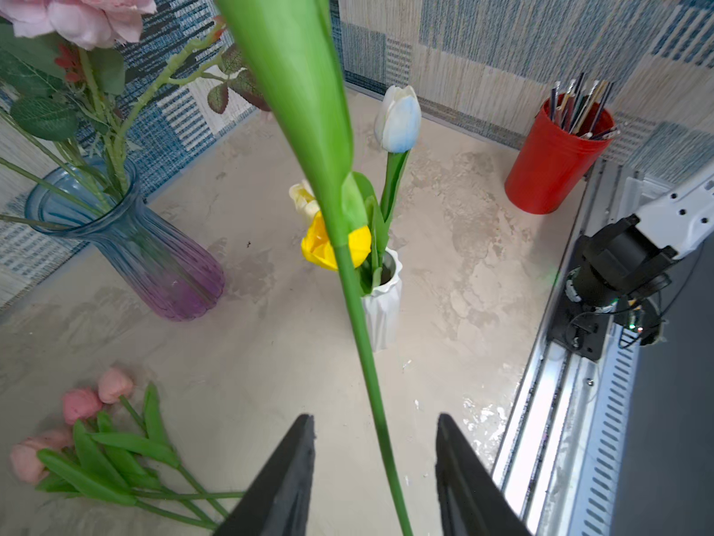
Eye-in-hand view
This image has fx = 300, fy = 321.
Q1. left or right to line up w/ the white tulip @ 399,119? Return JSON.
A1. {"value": "right"}

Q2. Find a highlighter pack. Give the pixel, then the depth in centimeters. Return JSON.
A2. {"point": null, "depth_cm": null}

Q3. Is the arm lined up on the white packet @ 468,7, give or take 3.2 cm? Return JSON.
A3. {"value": null}

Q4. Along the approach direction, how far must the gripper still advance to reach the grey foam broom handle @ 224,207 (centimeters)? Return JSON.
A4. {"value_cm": null}

